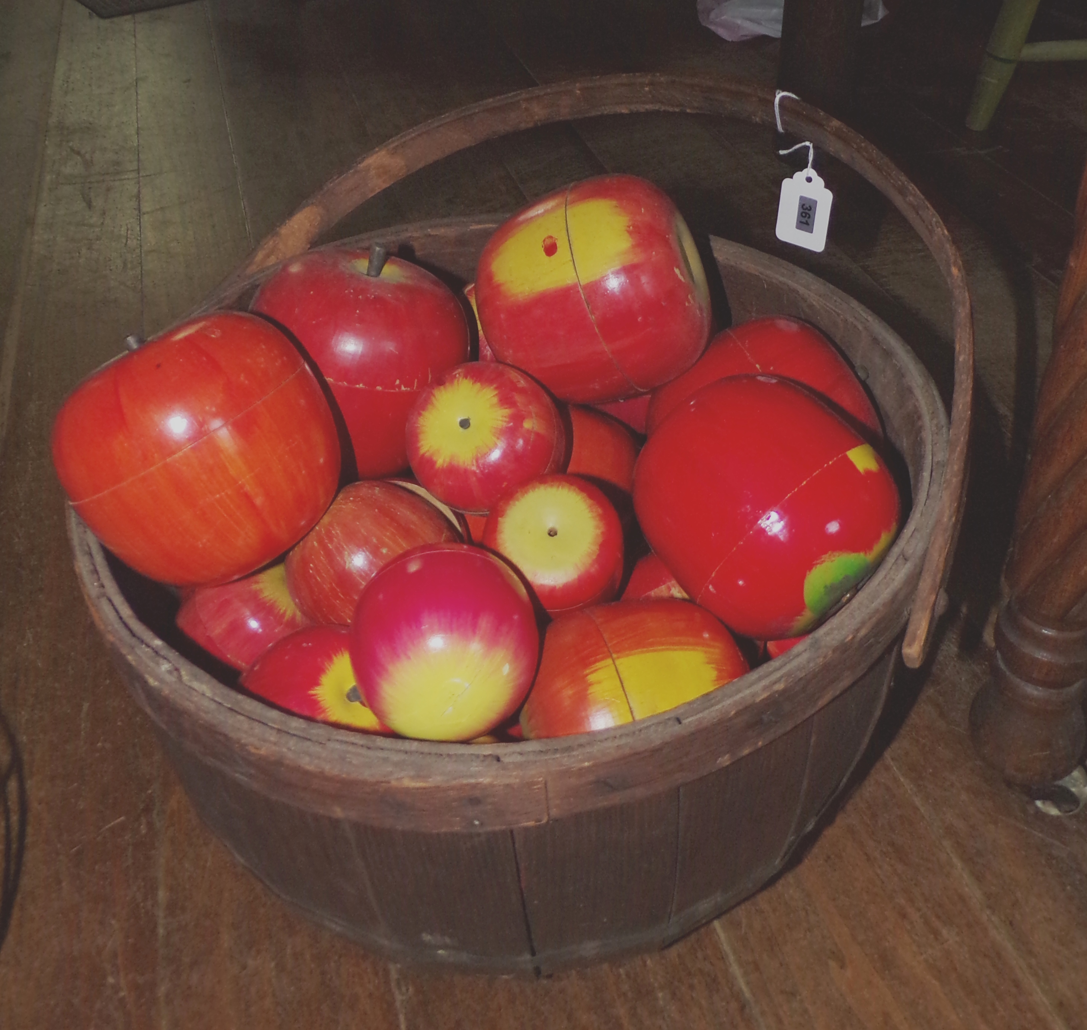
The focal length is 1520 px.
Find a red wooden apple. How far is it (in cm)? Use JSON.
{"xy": [200, 451], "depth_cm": 62.5}
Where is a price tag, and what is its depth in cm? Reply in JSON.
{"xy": [805, 211], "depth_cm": 75.5}
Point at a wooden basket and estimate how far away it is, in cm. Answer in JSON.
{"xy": [610, 787], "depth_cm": 55.3}
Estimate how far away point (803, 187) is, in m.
0.75
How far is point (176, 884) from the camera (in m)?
0.77
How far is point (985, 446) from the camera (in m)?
0.97
